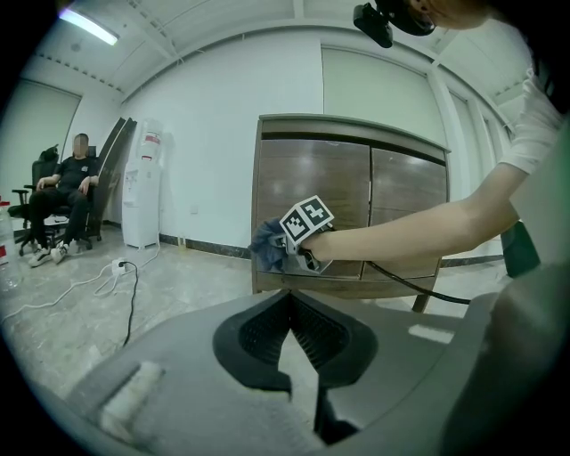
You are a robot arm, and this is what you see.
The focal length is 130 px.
- Give me the range from the camera to the cloth @ [266, 245].
- Measured from the camera, the cloth @ [266, 245] is 392mm away.
- Tell me the distance from the viewpoint to the spot at pixel [264, 223].
- From the lens, the spot at pixel [264, 223] is about 402mm away.
- Figure out whether the spot at pixel [276, 122] or the spot at pixel [305, 228] is nearer the camera.
- Looking at the spot at pixel [305, 228] and the spot at pixel [276, 122], what sits nearer the lens is the spot at pixel [305, 228].
- Find the real distance, not the image one, between the spot at pixel [381, 148] and the cloth @ [266, 245].
- The distance separating the spot at pixel [381, 148] and the cloth @ [266, 245] is roughly 494mm.
- Verify: the spot at pixel [221, 118] has smaller depth from the camera than the spot at pixel [381, 148].
- No
- In terms of distance from the camera, by what margin does the spot at pixel [183, 156] exceed the spot at pixel [308, 253]?
- The spot at pixel [183, 156] is farther from the camera than the spot at pixel [308, 253] by 677mm.
